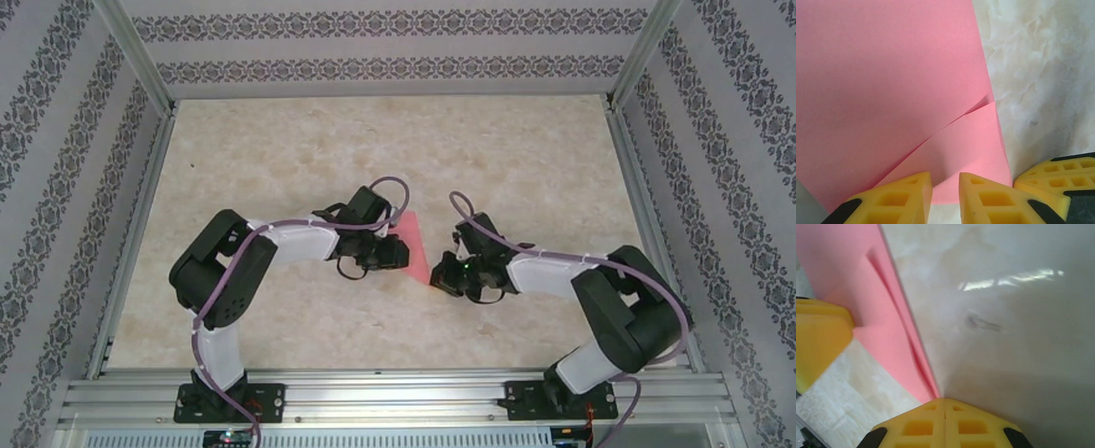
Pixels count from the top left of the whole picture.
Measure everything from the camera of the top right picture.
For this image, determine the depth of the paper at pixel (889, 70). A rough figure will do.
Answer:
3 inches
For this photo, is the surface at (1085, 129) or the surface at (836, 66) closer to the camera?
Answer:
the surface at (836, 66)
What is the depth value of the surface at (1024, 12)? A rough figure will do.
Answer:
4 inches
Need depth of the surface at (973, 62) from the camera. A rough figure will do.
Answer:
4 inches
